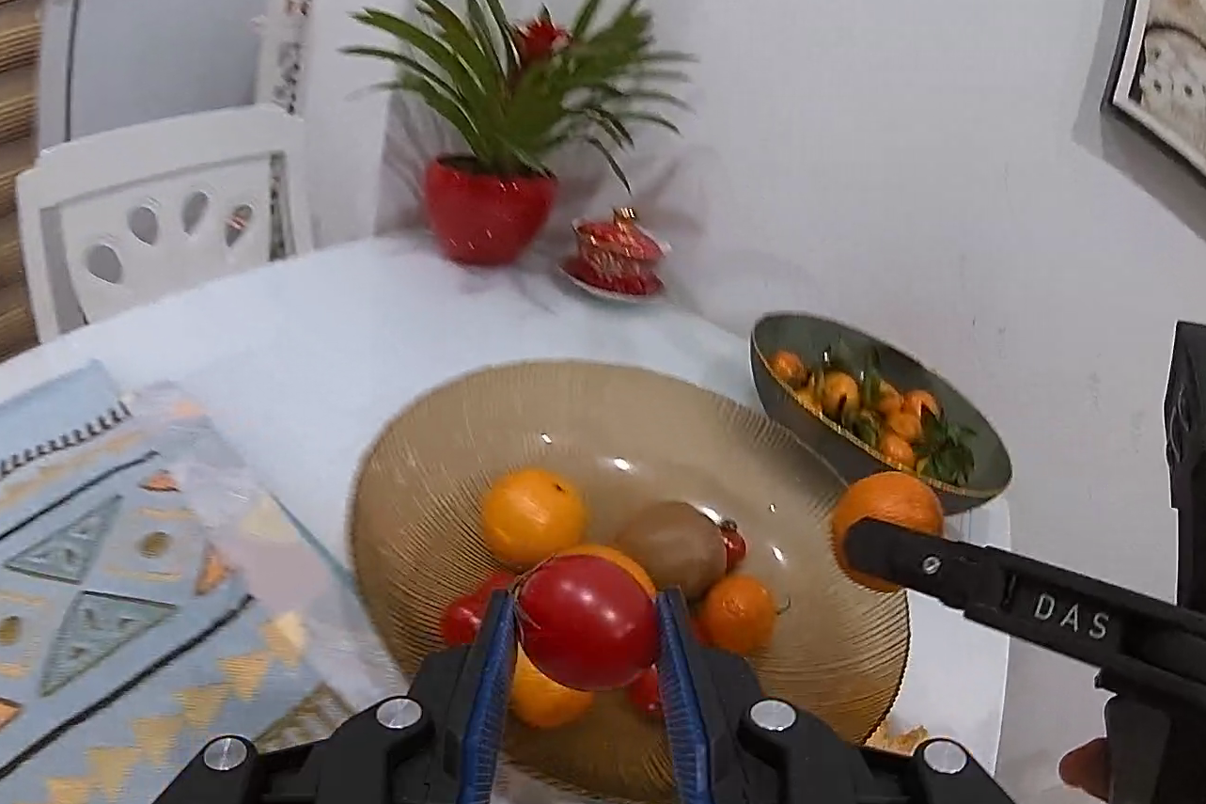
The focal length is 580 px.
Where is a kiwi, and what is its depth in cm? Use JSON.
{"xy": [674, 548], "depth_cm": 28.6}
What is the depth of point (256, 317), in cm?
45.6
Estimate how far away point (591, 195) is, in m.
0.681
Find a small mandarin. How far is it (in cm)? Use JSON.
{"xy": [738, 614], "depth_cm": 27.1}
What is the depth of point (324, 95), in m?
0.609
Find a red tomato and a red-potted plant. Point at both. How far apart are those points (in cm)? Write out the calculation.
Red tomato: pixel (587, 625), depth ≈ 11.2 cm
Red-potted plant: pixel (493, 210), depth ≈ 57.1 cm
Difference in the image plane ≈ 31.5 cm
Depth difference = 57.1 - 11.2 = 45.9 cm
Total distance = √(difference in the image plane² + depth difference²) = √(31.5² + 45.9²) = 55.7 cm
